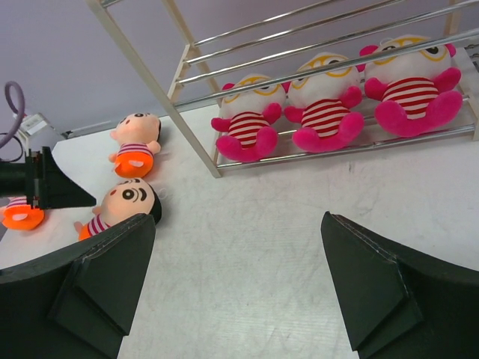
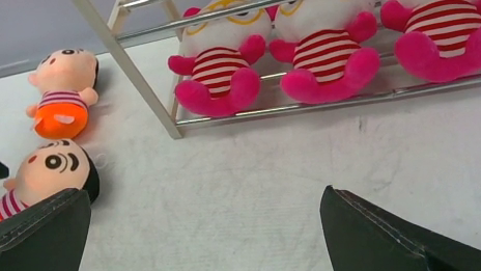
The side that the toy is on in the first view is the right.
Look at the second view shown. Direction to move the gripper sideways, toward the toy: right.
